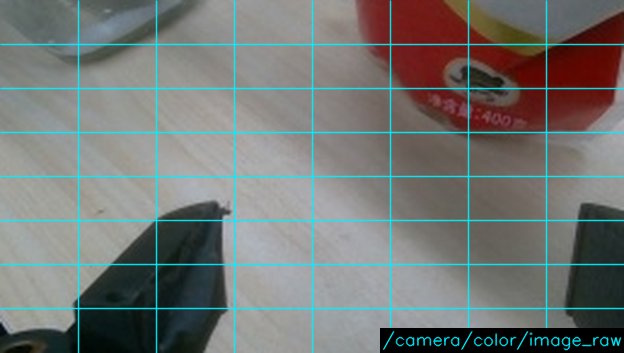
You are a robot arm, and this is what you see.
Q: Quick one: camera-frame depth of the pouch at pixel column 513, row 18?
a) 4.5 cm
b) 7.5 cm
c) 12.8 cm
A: c
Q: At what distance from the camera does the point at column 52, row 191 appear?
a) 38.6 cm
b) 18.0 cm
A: b
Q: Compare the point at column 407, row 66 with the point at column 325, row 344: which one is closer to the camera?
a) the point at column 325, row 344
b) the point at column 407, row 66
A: a
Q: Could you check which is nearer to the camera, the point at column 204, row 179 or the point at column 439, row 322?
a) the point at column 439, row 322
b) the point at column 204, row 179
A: a
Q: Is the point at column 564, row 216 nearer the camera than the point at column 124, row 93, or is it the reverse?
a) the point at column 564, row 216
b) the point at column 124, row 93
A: a
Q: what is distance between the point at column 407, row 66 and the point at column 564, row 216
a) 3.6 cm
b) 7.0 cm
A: b
